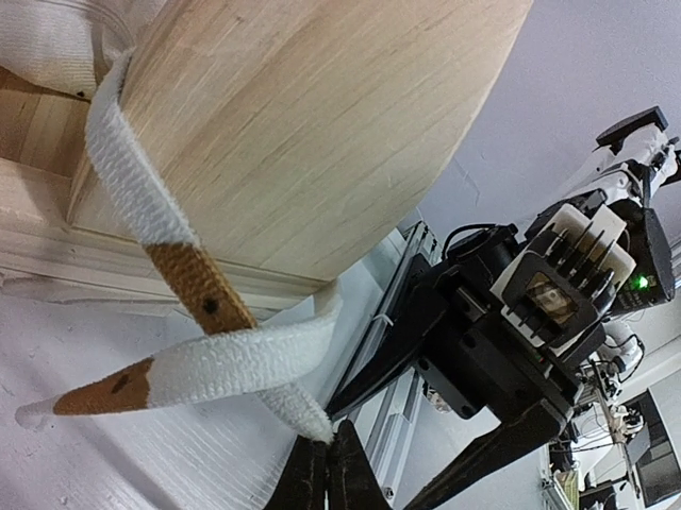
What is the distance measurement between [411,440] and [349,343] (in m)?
0.11

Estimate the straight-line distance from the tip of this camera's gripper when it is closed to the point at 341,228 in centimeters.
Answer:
6.1

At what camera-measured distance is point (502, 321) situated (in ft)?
0.53

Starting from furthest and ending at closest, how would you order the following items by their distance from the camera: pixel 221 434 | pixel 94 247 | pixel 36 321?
pixel 221 434
pixel 36 321
pixel 94 247

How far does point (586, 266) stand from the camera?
96mm

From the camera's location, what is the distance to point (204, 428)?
186 mm

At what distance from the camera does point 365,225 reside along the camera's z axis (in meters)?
0.11

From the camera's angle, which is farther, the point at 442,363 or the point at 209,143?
the point at 442,363

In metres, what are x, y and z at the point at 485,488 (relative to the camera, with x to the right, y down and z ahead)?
(0.193, 0.300, 0.359)

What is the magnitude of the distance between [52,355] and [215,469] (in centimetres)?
10.9

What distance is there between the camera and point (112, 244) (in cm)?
8.8

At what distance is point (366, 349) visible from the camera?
0.34 m

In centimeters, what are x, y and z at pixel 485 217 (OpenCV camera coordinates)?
(26.6, -5.5, 58.9)

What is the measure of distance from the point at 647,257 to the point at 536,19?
492 millimetres

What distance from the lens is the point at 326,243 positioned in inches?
4.59

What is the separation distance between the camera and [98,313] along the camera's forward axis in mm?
173

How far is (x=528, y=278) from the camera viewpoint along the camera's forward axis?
0.12 meters

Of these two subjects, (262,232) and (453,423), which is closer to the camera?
(262,232)

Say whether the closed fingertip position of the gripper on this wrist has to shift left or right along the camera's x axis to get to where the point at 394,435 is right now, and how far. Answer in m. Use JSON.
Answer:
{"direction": "right", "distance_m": 0.056}

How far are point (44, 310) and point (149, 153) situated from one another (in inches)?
5.90

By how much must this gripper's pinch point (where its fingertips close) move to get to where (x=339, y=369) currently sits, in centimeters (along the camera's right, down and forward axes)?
(0.8, 5.2, 21.3)

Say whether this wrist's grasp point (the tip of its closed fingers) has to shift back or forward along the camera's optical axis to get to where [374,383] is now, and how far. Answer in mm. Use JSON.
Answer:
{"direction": "forward", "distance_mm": 67}

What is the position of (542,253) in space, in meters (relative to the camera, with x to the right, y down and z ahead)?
(0.069, 0.001, 0.105)

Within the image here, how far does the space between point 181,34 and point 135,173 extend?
0.092 ft

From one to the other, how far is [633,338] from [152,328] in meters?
2.05

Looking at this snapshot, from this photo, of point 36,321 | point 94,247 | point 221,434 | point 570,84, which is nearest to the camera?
point 94,247

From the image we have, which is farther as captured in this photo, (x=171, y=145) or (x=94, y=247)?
(x=94, y=247)
